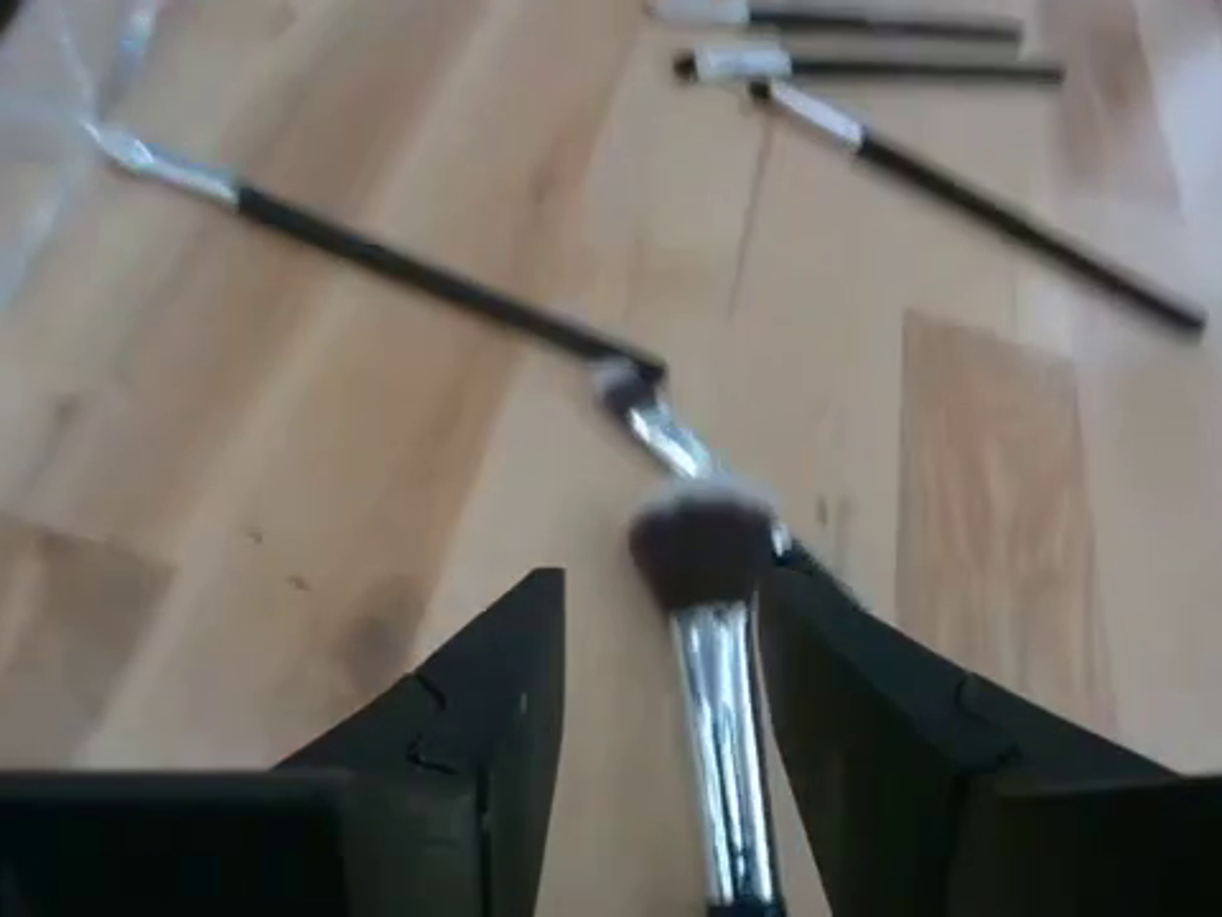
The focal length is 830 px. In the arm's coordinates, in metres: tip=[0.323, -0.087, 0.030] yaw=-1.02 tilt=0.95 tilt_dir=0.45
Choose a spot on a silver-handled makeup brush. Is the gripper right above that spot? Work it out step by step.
Silver-handled makeup brush: at (714, 648)
Where the gripper would land: (612, 720)
Offset right in the picture ≈ 0.019 m
Offset up in the picture ≈ 0.013 m
Picture right, in the arm's axes = (cos(yaw), sin(yaw)) = (cos(-1.02), sin(-1.02)) = (0.523, -0.852)
Picture up, in the arm's axes = (-sin(yaw), cos(yaw)) = (0.852, 0.523)
Move = offset right × picture right + offset up × picture up = 0.019 × (0.523, -0.852) + 0.013 × (0.852, 0.523) = (0.021, -0.009) m
New position = tip + move = (0.323, -0.087) + (0.021, -0.009) = (0.344, -0.096) m
Length of the move = √(0.021² + (-0.009)²) = 0.023 m
Lined up (within 0.02 m)? 0.023 ≥ 0.02, so no
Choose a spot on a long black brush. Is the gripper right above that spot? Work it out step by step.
Long black brush: at (385, 255)
Where the gripper would land: (612, 720)
Offset right in the picture ≈ -0.054 m
Offset up in the picture ≈ 0.101 m
Picture right, in the arm's axes = (cos(yaw), sin(yaw)) = (cos(-1.02), sin(-1.02)) = (0.523, -0.852)
Picture up, in the arm's axes = (-sin(yaw), cos(yaw)) = (0.852, 0.523)
Move = offset right × picture right + offset up × picture up = -0.054 × (0.523, -0.852) + 0.101 × (0.852, 0.523) = (0.058, 0.099) m
New position = tip + move = (0.323, -0.087) + (0.058, 0.099) = (0.381, 0.012) m
Length of the move = √(0.058² + 0.099²) = 0.115 m
Lined up (within 0.02 m)? 0.115 ≥ 0.02, so no
